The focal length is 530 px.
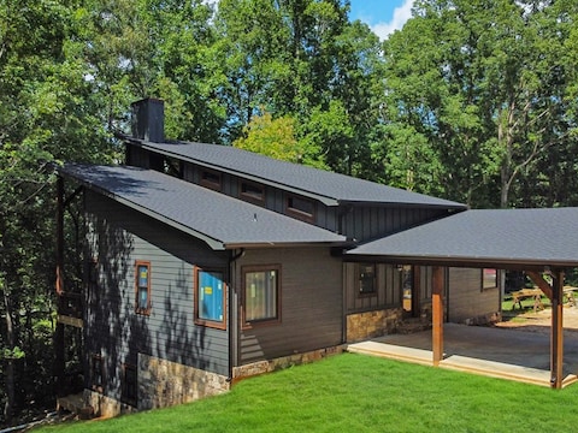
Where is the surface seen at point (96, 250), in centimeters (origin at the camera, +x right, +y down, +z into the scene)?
(-477, 85, 1339)

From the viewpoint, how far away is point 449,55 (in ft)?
90.8

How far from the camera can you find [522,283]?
29.7m

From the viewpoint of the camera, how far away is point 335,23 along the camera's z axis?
95.8ft

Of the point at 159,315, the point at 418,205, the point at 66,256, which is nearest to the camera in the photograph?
the point at 159,315

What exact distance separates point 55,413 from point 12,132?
343 inches

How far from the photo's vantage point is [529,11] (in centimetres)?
2851

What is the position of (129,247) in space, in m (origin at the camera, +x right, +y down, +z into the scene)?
(-3.66, 0.71, 12.35)

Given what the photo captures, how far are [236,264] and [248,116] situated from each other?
21084 millimetres

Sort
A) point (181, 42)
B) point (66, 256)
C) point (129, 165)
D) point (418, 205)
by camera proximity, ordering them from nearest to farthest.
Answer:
point (418, 205) → point (129, 165) → point (66, 256) → point (181, 42)

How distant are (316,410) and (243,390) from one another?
67.2 inches

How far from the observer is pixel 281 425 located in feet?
25.5

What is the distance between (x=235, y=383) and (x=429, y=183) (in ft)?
68.0

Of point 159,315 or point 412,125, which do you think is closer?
point 159,315

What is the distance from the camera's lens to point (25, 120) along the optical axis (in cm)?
1404

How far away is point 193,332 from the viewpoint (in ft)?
34.8

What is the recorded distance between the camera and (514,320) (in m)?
16.6

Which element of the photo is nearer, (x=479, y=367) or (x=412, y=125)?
(x=479, y=367)

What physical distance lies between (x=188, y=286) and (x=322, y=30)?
22.5m

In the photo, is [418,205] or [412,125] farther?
[412,125]

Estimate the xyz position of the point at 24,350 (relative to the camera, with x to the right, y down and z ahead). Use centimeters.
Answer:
(-966, 491, 1976)

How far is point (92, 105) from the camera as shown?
20.4 metres

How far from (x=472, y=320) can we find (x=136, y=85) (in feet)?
64.0
